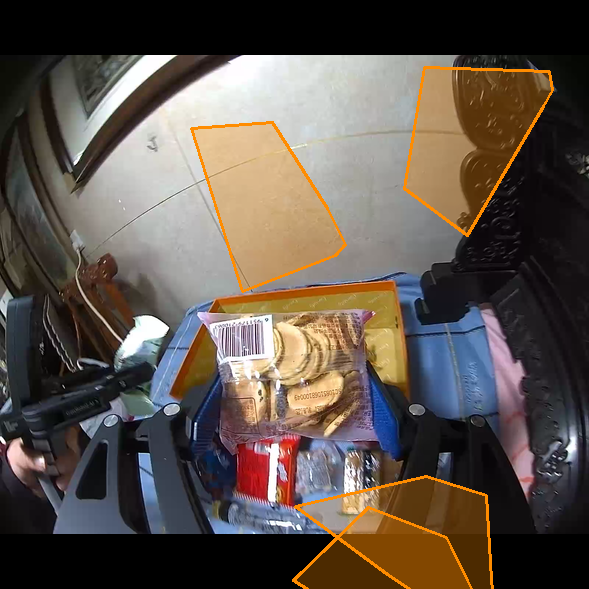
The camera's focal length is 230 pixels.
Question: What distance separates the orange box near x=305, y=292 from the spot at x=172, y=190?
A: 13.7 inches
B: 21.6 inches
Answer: A

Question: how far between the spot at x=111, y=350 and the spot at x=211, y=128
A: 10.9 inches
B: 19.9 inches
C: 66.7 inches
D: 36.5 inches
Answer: D

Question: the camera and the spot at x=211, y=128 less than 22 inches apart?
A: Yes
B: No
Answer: A

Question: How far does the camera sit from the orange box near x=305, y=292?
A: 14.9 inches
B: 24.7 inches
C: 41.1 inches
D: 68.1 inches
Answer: A

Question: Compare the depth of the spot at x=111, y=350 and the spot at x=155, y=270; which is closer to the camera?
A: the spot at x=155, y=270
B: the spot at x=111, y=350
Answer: A

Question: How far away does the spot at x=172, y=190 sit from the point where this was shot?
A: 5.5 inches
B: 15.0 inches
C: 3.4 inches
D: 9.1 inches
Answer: B

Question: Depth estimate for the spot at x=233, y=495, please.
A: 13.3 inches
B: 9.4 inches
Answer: B

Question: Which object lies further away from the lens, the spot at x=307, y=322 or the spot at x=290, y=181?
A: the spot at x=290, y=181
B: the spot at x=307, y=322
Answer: A

